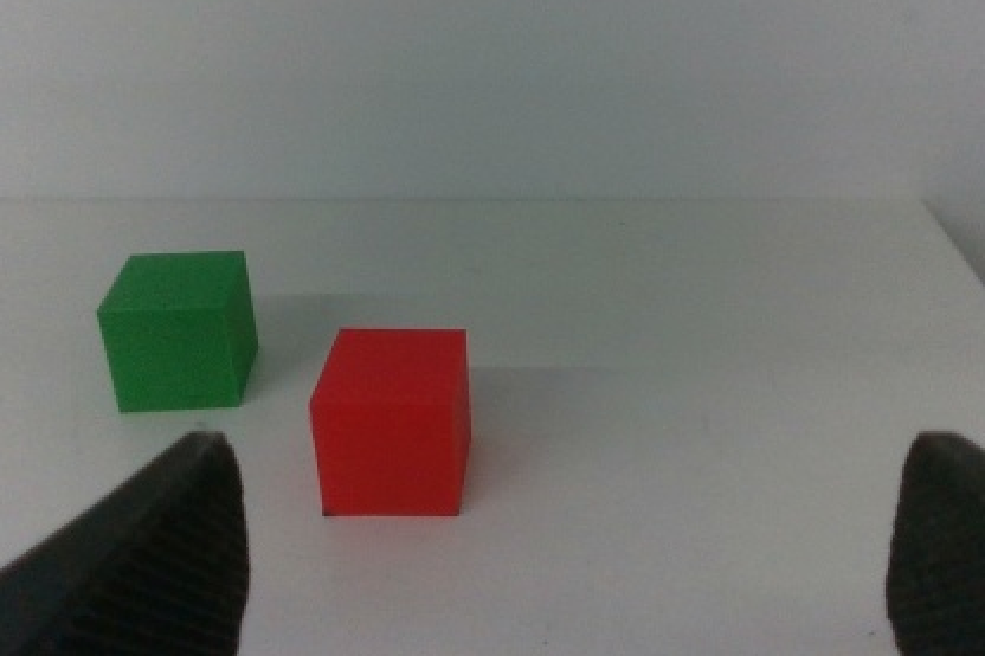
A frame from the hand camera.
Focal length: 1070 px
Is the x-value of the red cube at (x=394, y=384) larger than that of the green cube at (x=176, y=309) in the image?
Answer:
yes
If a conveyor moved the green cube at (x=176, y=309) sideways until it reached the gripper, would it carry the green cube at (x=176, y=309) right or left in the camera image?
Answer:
right
